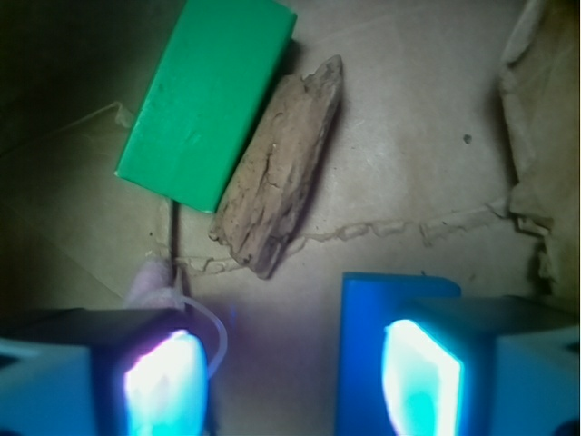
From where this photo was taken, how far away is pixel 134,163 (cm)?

8.2 centimeters

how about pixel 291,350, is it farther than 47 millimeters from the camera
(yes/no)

yes

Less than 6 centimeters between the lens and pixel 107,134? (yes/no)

no

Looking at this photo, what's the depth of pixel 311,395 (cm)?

8.9 centimeters

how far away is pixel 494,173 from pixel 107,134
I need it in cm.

12.3 centimeters

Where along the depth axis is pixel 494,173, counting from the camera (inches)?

3.2 inches

